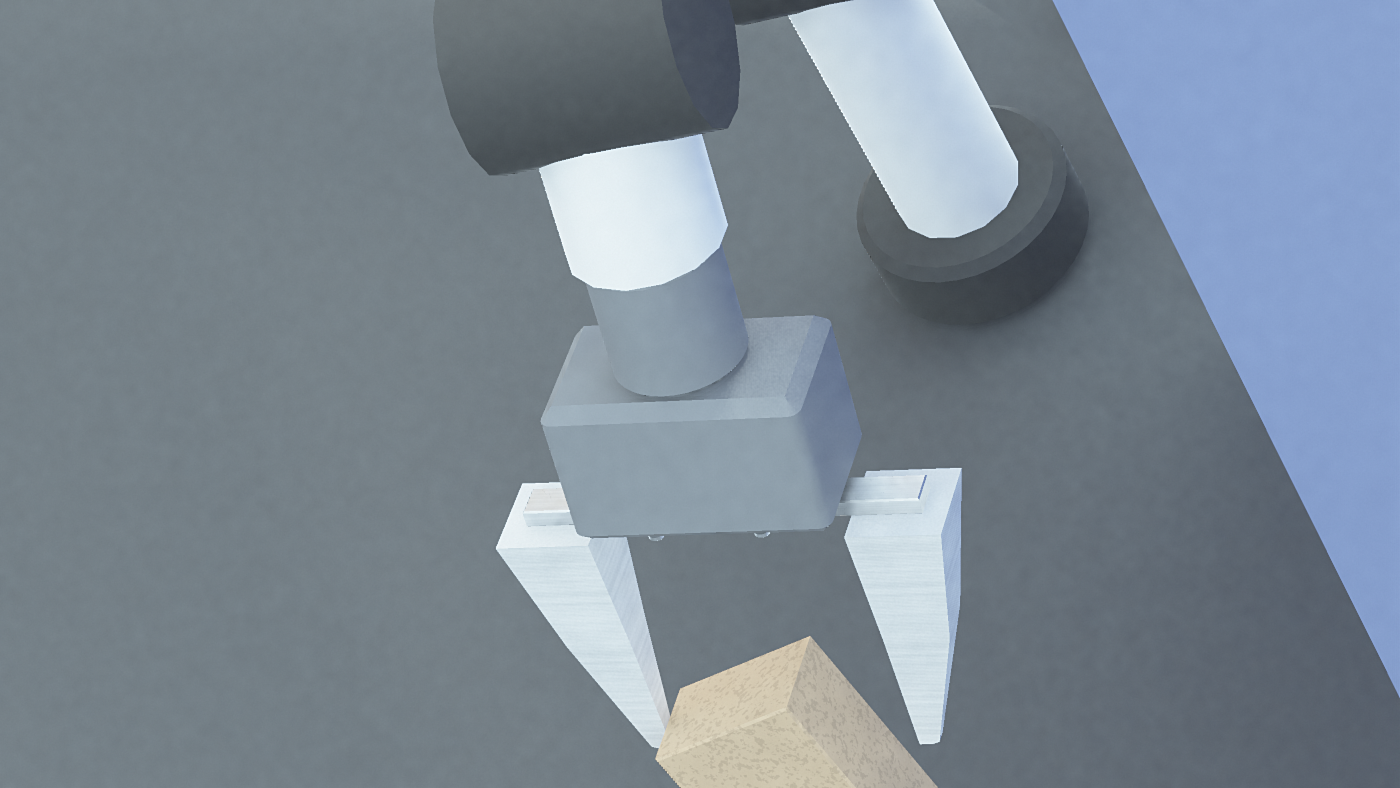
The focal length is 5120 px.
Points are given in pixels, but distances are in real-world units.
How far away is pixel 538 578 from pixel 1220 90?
41.2 centimetres

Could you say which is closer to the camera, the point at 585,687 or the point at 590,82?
the point at 590,82

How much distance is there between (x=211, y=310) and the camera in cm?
208.5

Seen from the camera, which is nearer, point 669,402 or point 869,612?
point 669,402

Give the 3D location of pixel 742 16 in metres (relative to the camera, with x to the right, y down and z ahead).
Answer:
(0.015, -0.133, 1.809)

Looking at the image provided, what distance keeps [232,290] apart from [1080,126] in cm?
36.3

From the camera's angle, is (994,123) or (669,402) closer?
(669,402)

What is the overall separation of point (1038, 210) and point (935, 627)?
36.7 cm

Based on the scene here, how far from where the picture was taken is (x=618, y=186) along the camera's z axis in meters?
1.470

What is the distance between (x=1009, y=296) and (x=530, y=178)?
0.242 m

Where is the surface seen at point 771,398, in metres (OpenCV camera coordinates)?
(0.021, 0.001, 1.511)

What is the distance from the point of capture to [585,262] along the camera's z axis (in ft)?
4.897

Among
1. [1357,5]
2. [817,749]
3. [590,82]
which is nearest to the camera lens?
[1357,5]

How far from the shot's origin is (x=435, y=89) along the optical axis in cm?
211.2

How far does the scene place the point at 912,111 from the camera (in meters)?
1.856

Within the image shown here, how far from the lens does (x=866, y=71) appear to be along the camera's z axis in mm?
1837

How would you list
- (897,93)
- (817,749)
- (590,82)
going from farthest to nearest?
(897,93), (817,749), (590,82)

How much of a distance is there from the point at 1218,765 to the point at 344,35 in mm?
576

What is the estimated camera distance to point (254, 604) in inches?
78.03

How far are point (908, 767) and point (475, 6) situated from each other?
32.3 cm

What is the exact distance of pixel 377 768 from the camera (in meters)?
1.910

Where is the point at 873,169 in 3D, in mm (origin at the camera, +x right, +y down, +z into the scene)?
(66, -85, 1947)

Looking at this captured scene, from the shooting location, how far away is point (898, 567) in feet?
5.086
